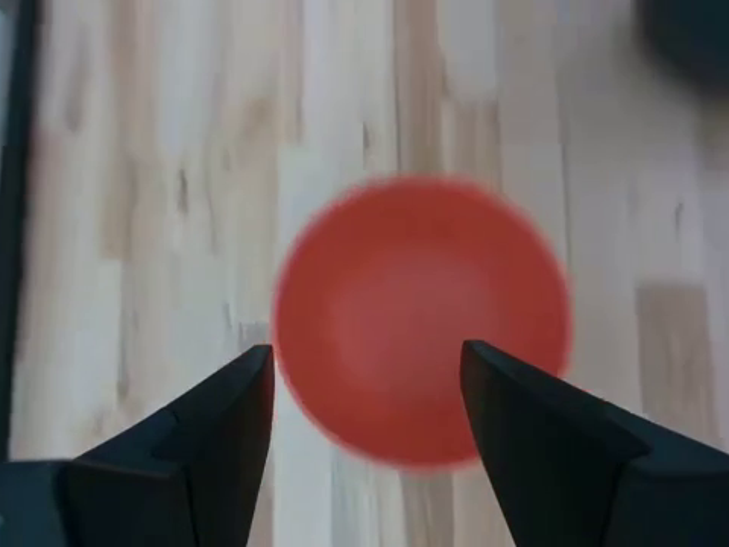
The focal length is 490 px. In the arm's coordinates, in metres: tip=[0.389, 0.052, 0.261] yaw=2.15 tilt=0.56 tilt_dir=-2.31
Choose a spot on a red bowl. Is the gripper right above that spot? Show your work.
Red bowl: at (421, 321)
Where the gripper would land: (389, 370)
Gap right in the picture ~ 0.021 m
Gap up in the picture ~ 0.032 m
Picture right, in the arm's axes = (cos(yaw), sin(yaw)) = (cos(2.15), sin(2.15)) = (-0.547, 0.837)
Picture up, in the arm's axes = (-sin(yaw), cos(yaw)) = (-0.837, -0.547)
Move = gap right * picture right + gap up * picture up = 0.021 * (-0.547, 0.837) + 0.032 * (-0.837, -0.547) = (-0.038, 0.000) m
Target = tip + move = (0.389, 0.052) + (-0.038, 0.000) = (0.351, 0.052) m
Distance to move = sqrt((-0.038)**2 + 0.000**2) = 0.038 m
Lined up (within 0.02 m)? 0.038 >= 0.02, so no
